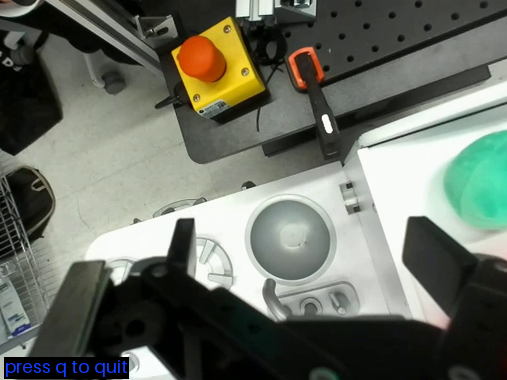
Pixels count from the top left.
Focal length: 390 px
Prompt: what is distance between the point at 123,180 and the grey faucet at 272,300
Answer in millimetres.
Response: 881 mm.

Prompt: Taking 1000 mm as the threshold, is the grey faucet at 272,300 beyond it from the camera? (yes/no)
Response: No.

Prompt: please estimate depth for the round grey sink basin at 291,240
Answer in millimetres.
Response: 742 mm.

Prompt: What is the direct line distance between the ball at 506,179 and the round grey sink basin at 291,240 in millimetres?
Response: 517 mm.

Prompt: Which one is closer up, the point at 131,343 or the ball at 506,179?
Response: The point at 131,343.

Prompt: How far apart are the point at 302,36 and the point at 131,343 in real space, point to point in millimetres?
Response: 382 mm.

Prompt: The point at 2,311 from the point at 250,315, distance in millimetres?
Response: 1402 mm.

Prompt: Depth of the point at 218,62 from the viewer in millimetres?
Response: 360 mm.

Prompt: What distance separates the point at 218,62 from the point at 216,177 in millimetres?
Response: 864 mm.

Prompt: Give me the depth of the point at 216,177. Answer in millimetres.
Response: 1216 mm.

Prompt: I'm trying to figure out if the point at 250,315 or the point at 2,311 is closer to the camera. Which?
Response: The point at 250,315.

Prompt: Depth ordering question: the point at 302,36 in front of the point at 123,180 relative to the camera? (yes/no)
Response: Yes.

